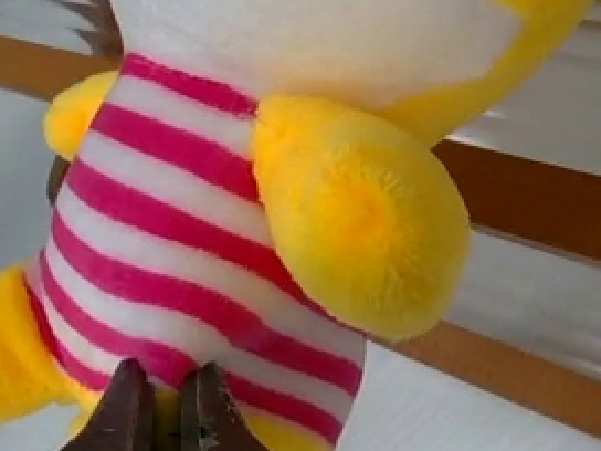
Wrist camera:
Q1. Estimate the distance between the camera and the point at <343, 401>. [m] Number only.
A1. 0.156

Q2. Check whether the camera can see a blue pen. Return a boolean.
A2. false

Q3. Has the toy @ <230, 219> got more than 0.08 m of space between it and the camera? Return a boolean.
A3. true

Q4. Find the distance between the point at <343, 370> and the camera. [m] Number only.
A4. 0.154

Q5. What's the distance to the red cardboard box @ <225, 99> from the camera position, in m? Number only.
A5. no red cardboard box visible

